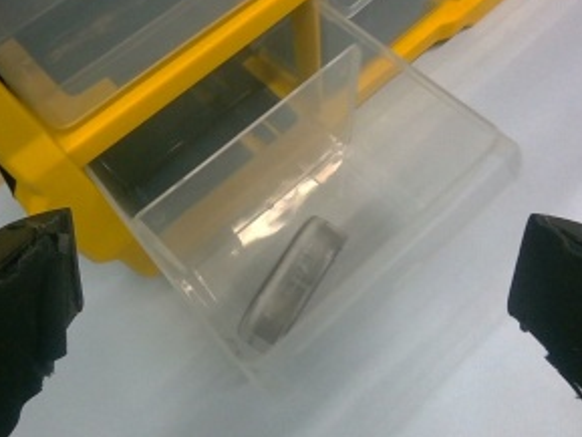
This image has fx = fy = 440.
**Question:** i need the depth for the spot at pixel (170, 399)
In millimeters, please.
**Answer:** approximately 223 mm

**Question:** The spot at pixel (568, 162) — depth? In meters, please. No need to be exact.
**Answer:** approximately 0.26 m

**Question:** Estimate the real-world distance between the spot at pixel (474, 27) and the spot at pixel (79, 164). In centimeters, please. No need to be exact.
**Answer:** approximately 28 cm

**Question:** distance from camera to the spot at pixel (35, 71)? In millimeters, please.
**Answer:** approximately 154 mm

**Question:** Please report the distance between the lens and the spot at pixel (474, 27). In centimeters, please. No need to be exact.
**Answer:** approximately 31 cm

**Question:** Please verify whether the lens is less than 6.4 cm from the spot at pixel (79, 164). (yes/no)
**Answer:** no

